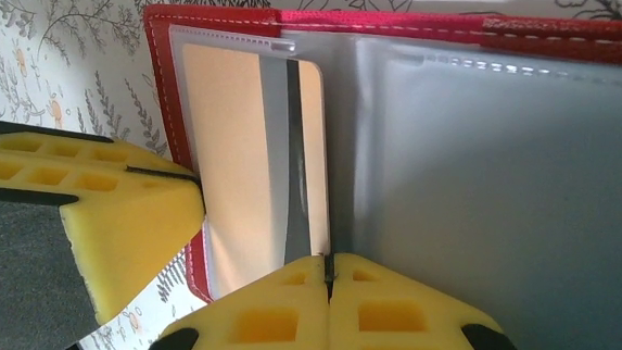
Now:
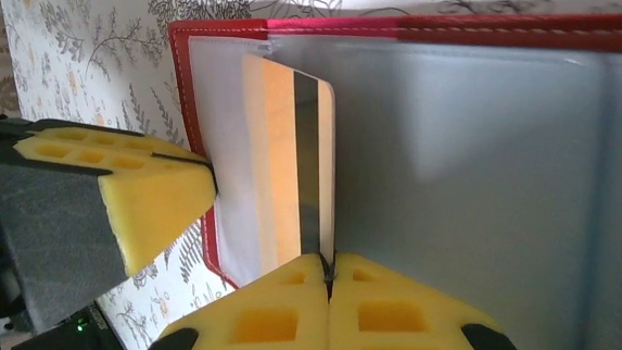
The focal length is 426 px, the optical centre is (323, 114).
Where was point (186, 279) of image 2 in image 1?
[164, 298]
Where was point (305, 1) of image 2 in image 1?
out of view
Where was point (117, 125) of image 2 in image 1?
[79, 118]
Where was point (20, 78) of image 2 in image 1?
out of view
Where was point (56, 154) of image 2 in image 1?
[7, 174]
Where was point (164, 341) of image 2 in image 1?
on the gripper
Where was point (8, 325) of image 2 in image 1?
out of view
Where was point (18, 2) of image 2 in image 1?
out of view
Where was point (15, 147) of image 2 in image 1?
out of view
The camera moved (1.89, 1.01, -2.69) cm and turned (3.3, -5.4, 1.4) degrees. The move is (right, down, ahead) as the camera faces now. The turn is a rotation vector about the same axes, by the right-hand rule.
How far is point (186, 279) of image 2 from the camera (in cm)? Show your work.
Match in image 1: (164, 298)
Lens distortion: small
With the camera's turn undone = (164, 298) rotated by (-3.3, 5.4, -1.4) degrees = (209, 325)
Shift in y = 325 - 279 = 46 px
Pixels from centre = 325 - 114 = 211 px
Depth = (focal length × move down - pixels from centre × move ahead) / shift = (426 × 1.01 - 211 × (-2.69)) / 46 = (430.26 - (-567.59)) / 46 = 997.85 / 46 = 21.7 cm
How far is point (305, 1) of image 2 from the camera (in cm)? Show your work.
Match in image 1: out of view, so can't triangulate
Estimated depth ≈ 11.4 cm
